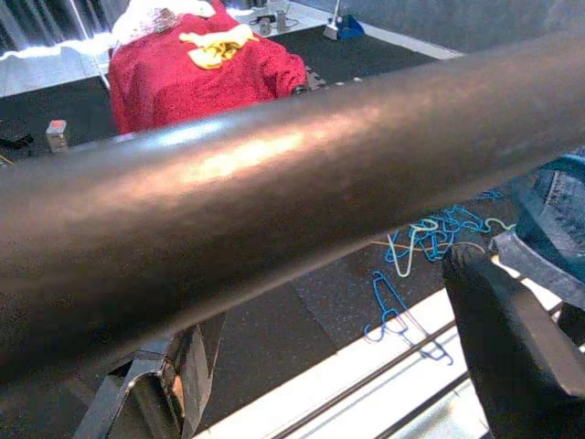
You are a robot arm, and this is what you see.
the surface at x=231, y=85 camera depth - 121.5 cm.
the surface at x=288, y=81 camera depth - 118.4 cm.
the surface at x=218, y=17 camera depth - 147.1 cm.
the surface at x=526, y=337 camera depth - 7.0 cm.
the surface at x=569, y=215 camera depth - 39.4 cm.
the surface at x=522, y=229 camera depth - 44.4 cm.
